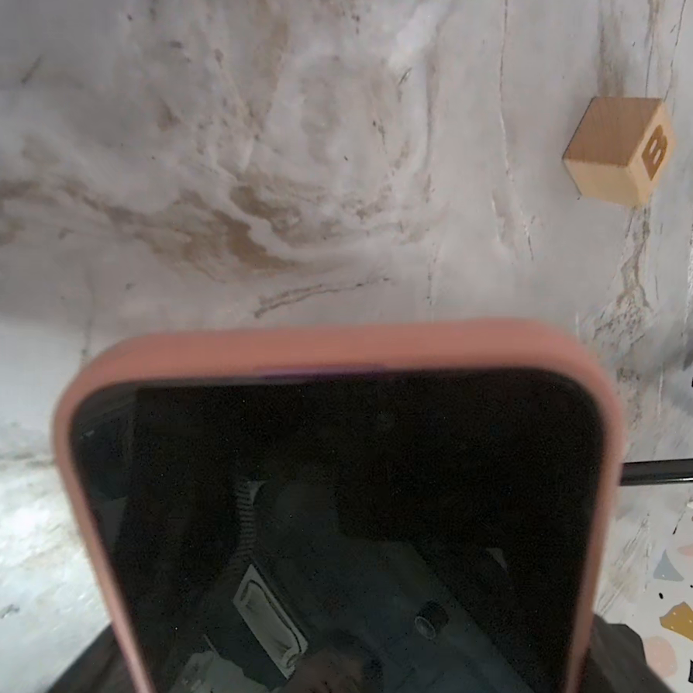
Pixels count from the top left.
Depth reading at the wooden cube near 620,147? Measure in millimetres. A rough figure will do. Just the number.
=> 211
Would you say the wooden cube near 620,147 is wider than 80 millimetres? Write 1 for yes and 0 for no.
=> 0
